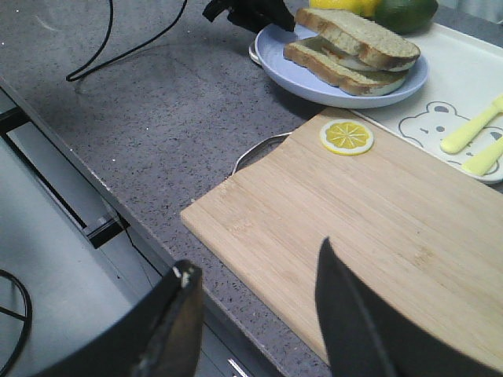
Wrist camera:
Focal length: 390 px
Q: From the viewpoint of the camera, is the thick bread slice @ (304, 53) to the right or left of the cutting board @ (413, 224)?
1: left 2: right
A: 1: left
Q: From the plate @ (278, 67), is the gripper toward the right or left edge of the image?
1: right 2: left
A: 2: left
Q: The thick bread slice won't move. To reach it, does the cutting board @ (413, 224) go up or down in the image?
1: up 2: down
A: 1: up
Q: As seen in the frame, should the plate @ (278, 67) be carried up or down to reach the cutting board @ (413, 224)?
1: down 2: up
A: 1: down
